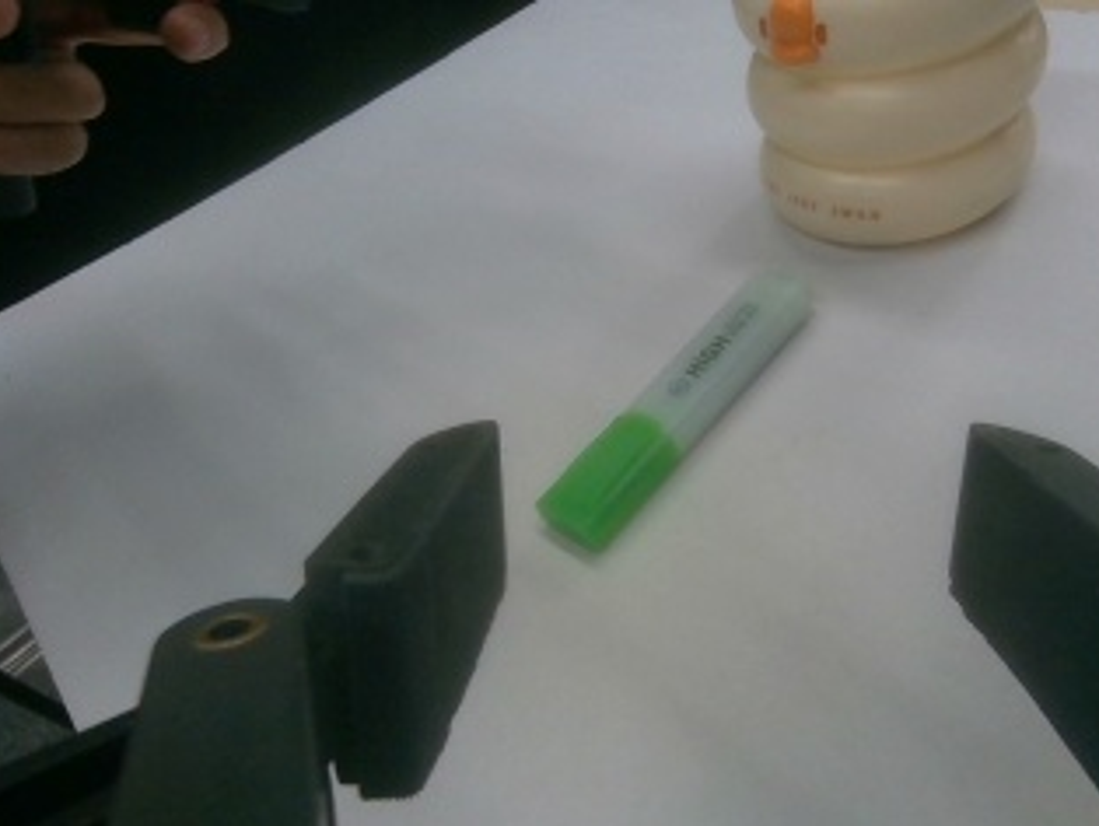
3D dist the green marker @ (673, 407) to the cream duck cup @ (894, 120) ... 12 cm.
